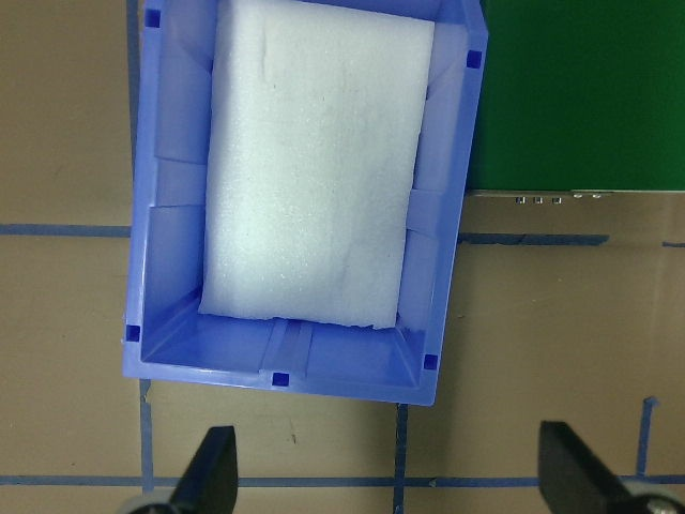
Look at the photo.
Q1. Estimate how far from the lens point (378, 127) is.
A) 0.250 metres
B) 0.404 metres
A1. B) 0.404 metres

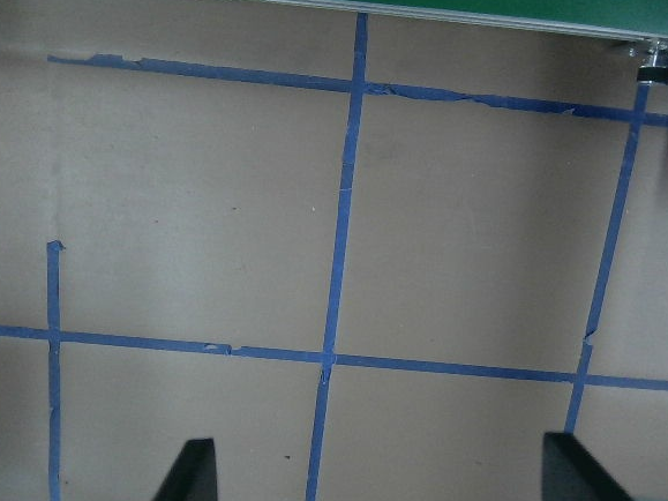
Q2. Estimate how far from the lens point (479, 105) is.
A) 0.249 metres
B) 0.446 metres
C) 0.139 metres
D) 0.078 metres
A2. B) 0.446 metres

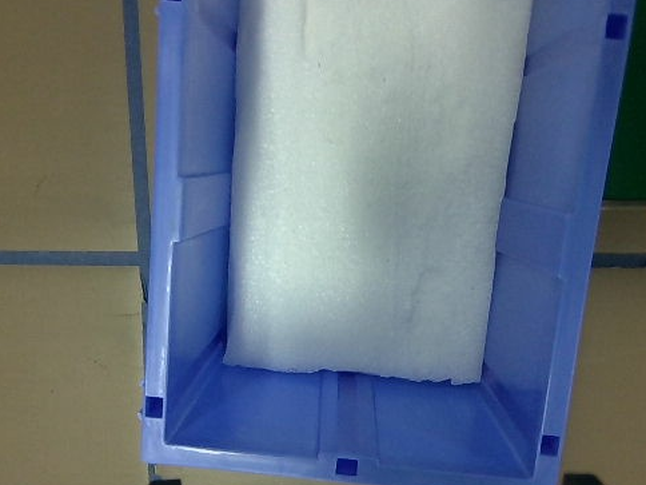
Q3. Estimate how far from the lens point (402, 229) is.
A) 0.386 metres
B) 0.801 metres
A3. A) 0.386 metres

